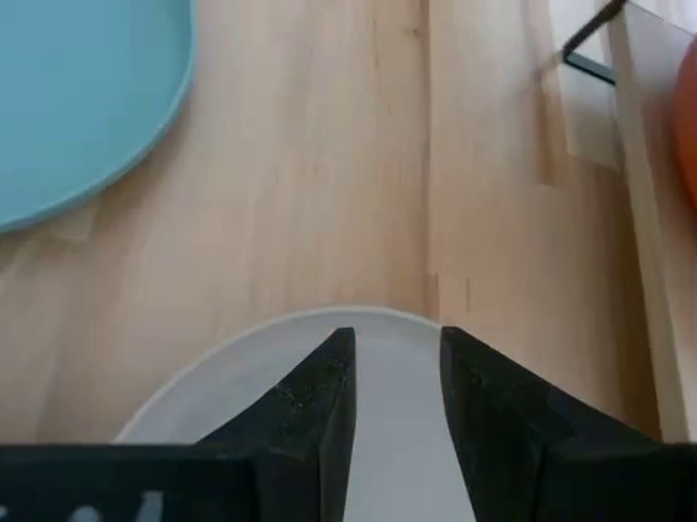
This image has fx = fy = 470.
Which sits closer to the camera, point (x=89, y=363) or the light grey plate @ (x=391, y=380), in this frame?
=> It's point (x=89, y=363).
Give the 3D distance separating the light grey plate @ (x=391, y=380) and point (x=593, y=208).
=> They're about 165mm apart.
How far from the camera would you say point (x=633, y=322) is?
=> Roughly 249mm.
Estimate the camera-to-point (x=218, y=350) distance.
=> About 165mm.
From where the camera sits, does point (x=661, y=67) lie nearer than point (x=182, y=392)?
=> no
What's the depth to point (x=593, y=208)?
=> Roughly 266mm from the viewpoint.
